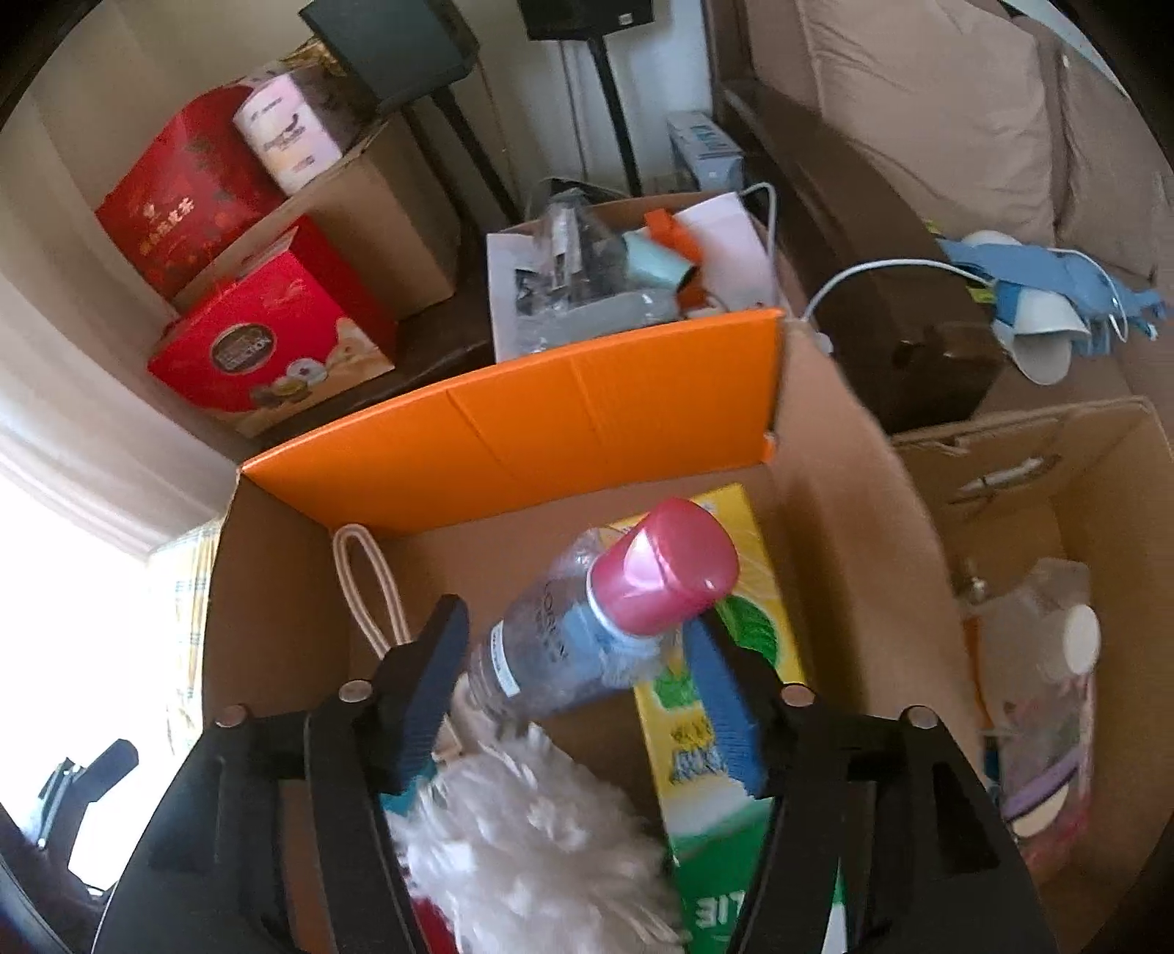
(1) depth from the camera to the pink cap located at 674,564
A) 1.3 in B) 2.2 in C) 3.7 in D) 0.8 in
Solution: C
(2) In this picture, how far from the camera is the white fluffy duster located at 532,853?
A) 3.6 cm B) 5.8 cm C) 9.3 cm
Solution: C
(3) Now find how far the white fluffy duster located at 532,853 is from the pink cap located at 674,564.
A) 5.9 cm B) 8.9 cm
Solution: B
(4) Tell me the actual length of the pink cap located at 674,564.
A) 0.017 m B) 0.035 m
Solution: B
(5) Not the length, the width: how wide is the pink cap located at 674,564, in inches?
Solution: 1.0 in.
